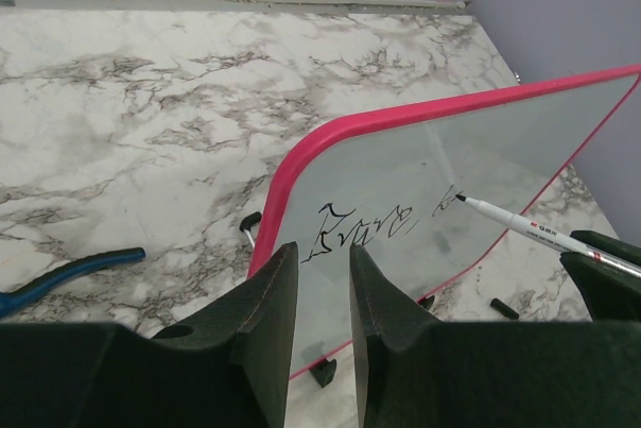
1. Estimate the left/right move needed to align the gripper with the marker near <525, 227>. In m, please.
About 0.114 m to the right.
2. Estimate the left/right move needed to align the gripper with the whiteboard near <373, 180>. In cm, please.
I'd say 2.0 cm to the right.
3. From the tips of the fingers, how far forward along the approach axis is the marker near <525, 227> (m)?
That'd be 0.062 m.
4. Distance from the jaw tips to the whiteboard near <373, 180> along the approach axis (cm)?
It's 3.8 cm.
